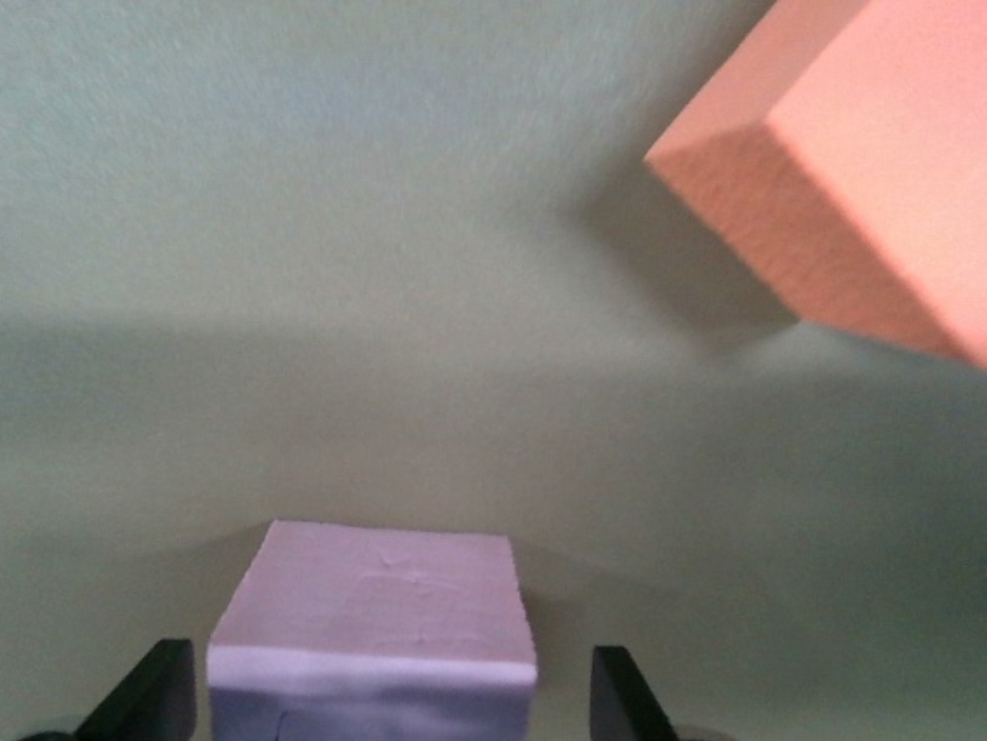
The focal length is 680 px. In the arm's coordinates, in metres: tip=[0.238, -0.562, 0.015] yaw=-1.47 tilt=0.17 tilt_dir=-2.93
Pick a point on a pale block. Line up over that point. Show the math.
Pale block: pixel (374, 679)
Where the gripper would land: (394, 679)
Error right in the image ≈ -0.002 m
Error up in the image ≈ 0.023 m
Image right, in the arm's axes = (cos(yaw), sin(yaw)) = (cos(-1.47), sin(-1.47)) = (0.101, -0.995)
Image up, in the arm's axes = (-sin(yaw), cos(yaw)) = (0.995, 0.101)
Move = error right × image right + error up × image up = -0.002 × (0.101, -0.995) + 0.023 × (0.995, 0.101) = (0.023, 0.004) m
New position = tip + move = (0.238, -0.562) + (0.023, 0.004) = (0.261, -0.558) m
Distance to move = √(0.023² + 0.004²) = 0.023 m
Lined up before the move (within 0.02 m)? 0.023 ≥ 0.02, so no
